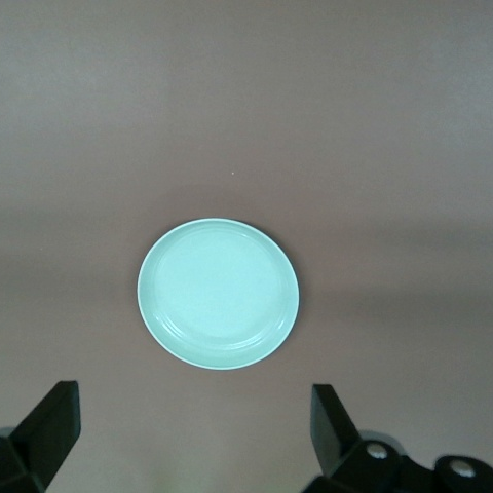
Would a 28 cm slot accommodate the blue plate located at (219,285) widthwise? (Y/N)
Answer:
Y
